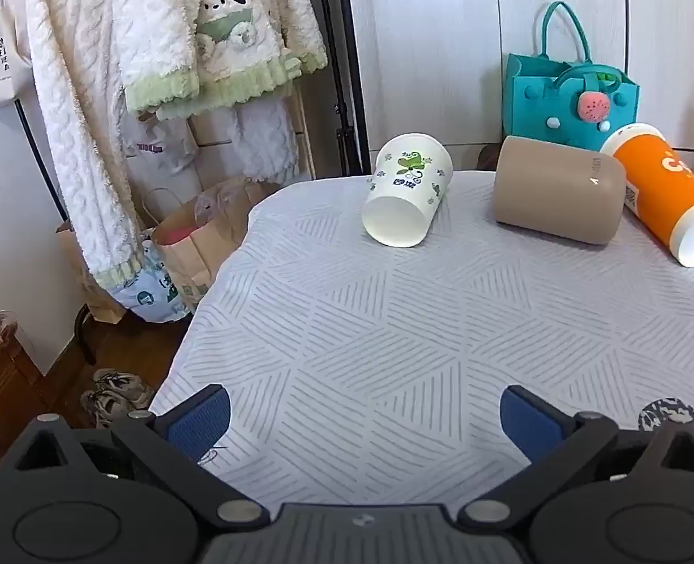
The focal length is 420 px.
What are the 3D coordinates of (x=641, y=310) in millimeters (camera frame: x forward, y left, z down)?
(243, -205, 19)

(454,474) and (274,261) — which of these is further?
(274,261)

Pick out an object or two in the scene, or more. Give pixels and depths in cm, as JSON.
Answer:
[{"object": "orange cup", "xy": [667, 199], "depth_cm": 27.0}]

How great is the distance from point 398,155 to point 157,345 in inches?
46.18

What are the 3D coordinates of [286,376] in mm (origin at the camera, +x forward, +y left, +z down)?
(245, 36, 56)

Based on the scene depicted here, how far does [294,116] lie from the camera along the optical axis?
3.514 feet

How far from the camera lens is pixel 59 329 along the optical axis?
115.0cm

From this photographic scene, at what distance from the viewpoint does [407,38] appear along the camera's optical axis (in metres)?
0.85

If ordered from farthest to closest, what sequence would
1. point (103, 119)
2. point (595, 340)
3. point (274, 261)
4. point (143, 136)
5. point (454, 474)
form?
point (143, 136)
point (103, 119)
point (274, 261)
point (595, 340)
point (454, 474)

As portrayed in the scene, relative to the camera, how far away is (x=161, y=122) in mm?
1041

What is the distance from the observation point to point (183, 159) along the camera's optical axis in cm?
117.6

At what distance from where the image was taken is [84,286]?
1139 mm

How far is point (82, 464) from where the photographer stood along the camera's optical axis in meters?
0.07

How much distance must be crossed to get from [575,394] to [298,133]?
105.3 centimetres

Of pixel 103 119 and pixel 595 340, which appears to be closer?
pixel 595 340

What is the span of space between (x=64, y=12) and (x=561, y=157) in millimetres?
858

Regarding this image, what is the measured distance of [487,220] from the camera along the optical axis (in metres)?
0.35

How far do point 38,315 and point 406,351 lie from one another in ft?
4.22
